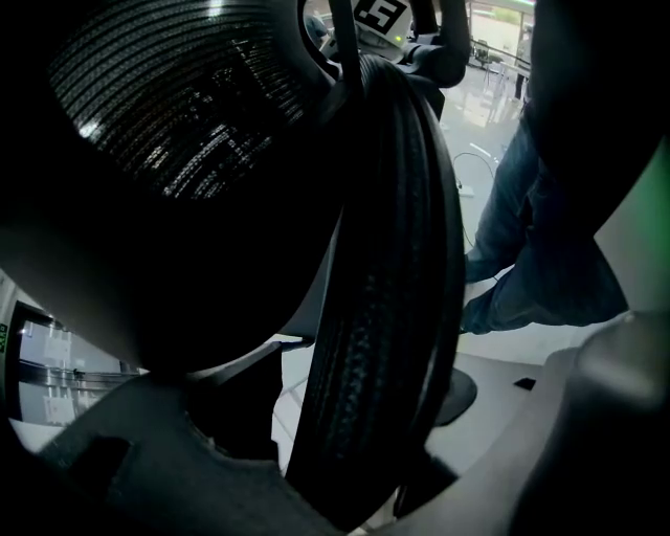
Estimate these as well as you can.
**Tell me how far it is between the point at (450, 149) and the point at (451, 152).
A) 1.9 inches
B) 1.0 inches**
A

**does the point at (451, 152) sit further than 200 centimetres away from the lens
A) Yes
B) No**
B

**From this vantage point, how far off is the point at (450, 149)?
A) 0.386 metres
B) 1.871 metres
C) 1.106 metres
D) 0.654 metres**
C

